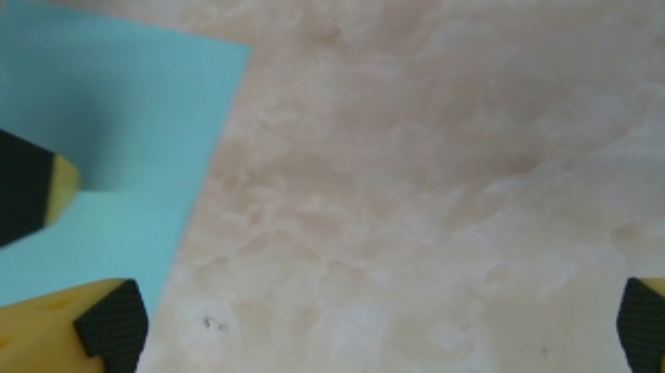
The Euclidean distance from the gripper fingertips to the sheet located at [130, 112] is 9 inches.
